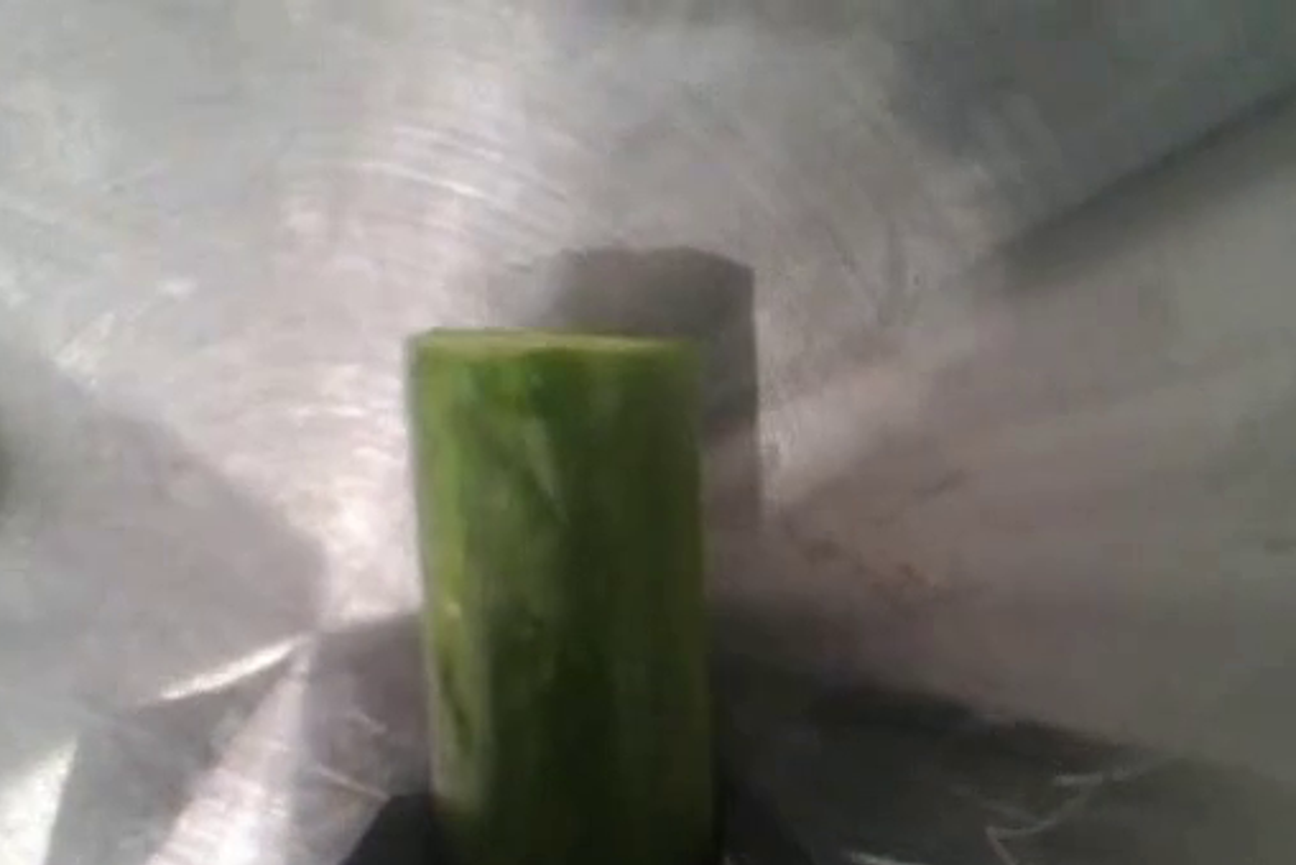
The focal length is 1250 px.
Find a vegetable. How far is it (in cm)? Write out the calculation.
Location: (552, 440)
Opposite edges: (434, 783), (709, 773)
Size in pixels = √((709 - 434)² + (783 - 773)²) = 275 px
True size ≈ 2.2 cm
Depth = focal length · true size / size in pixels = 1250 · 2.2 / 275 = 10.0 cm
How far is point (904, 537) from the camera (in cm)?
11.6
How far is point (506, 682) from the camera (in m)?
0.09
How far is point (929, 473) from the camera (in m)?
0.12
